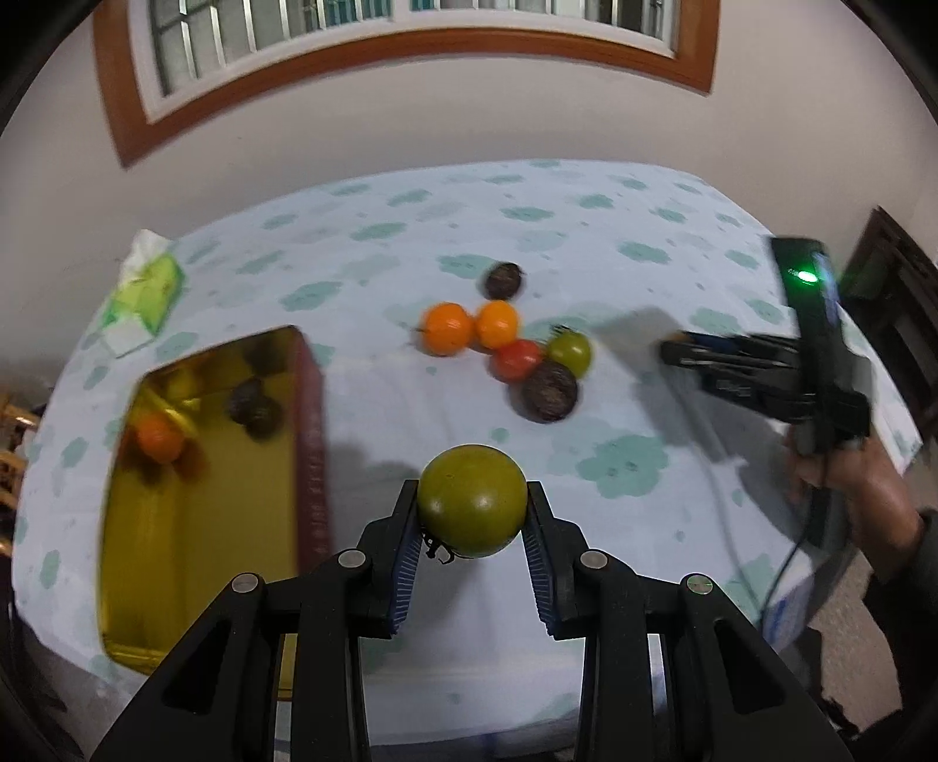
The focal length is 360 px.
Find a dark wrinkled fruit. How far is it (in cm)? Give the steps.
Location: (549, 393)
Opposite edges: (530, 413), (571, 371)
Size in pixels = sqrt((571 - 530)^2 + (413 - 371)^2) = 59 px
Real size ≈ 3.8 cm
Distance = focal length * real size / size in pixels = 360 * 3.8 / 59 = 23.2 cm
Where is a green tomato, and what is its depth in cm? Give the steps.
Location: (568, 347)
Opposite edges: (553, 337), (590, 363)
Size in pixels = sqrt((590 - 553)^2 + (363 - 337)^2) = 45 px
Real size ≈ 3.1 cm
Distance = focal length * real size / size in pixels = 360 * 3.1 / 45 = 24.8 cm
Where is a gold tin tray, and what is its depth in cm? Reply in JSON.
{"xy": [239, 503], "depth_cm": 20.6}
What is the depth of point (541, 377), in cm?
22.6
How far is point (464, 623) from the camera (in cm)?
16.7
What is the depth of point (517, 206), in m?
0.43
